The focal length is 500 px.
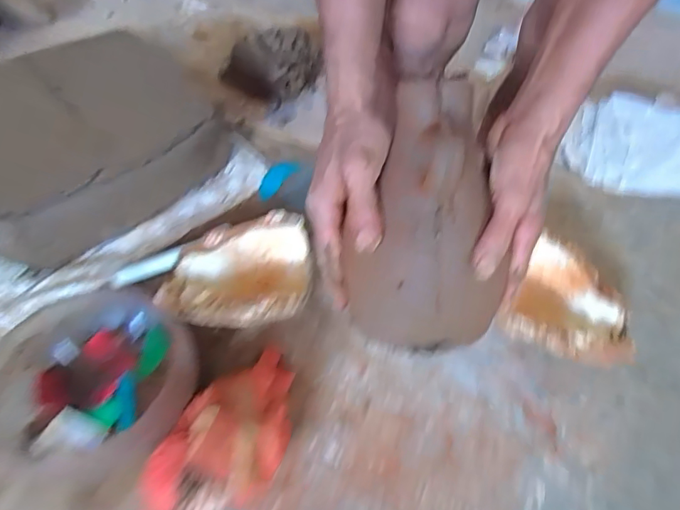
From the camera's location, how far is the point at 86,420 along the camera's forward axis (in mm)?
763

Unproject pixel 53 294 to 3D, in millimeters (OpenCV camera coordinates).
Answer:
(-465, 61, 912)

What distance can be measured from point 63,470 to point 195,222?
17.24 inches

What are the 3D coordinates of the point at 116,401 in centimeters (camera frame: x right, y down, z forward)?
(-30.7, 20.3, 77.4)

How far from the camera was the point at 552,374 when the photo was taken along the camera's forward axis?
75.9cm

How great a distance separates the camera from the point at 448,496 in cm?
68.8

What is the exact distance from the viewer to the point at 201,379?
78.0 cm

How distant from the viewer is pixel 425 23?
0.422 m

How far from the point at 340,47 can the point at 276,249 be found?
0.531 metres

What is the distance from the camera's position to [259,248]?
0.884 meters

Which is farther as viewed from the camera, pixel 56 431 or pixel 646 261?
pixel 646 261

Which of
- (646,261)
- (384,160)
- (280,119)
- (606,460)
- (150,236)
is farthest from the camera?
(280,119)

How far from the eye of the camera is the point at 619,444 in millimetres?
703

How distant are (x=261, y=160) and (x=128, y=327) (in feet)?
1.395

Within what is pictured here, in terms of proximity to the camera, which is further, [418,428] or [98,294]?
[98,294]

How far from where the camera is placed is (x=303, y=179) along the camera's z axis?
3.476 feet

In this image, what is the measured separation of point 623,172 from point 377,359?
0.622 meters

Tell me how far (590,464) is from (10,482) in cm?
78.2

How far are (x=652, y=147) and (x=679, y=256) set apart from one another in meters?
0.233

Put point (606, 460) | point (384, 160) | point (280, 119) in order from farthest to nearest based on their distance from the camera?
1. point (280, 119)
2. point (606, 460)
3. point (384, 160)

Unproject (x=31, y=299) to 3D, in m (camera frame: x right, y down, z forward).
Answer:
(-0.499, 0.069, 0.915)

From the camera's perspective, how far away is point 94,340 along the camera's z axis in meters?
0.833

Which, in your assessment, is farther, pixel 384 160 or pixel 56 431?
pixel 56 431
